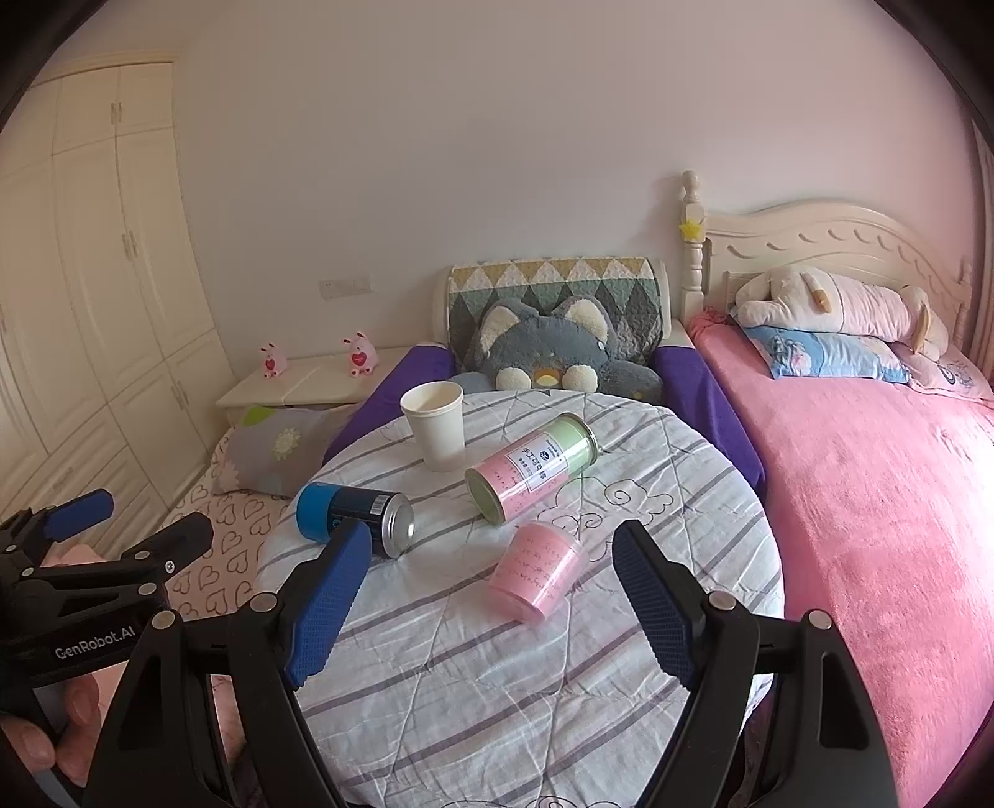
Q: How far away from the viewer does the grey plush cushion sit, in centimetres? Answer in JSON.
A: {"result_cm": 98.9}
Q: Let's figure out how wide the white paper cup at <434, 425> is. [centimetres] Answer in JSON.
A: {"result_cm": 6.1}
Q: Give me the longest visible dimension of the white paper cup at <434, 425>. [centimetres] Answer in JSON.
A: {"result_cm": 10.8}
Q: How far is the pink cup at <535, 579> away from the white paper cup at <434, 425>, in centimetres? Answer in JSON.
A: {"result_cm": 21.3}
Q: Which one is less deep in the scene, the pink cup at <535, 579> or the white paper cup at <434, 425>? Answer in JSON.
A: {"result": "pink cup"}
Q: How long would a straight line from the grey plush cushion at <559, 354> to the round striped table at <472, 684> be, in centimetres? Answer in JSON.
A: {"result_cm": 86.3}
